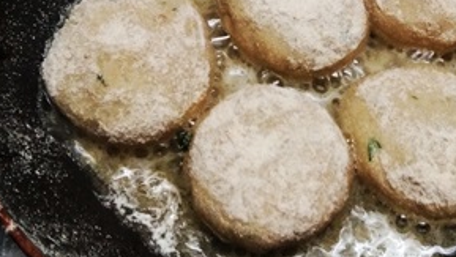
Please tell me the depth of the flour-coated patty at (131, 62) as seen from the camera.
47.2 centimetres

